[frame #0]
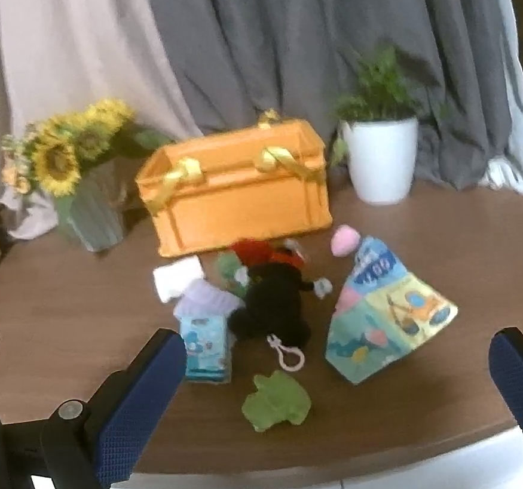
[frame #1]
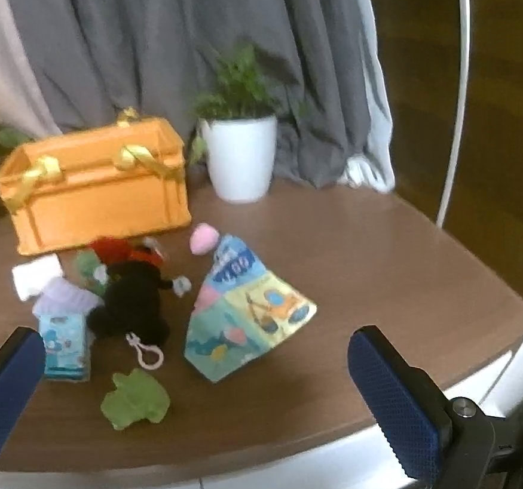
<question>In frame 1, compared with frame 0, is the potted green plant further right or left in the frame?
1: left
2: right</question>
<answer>1</answer>
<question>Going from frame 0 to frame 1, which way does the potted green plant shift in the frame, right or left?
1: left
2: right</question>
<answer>1</answer>
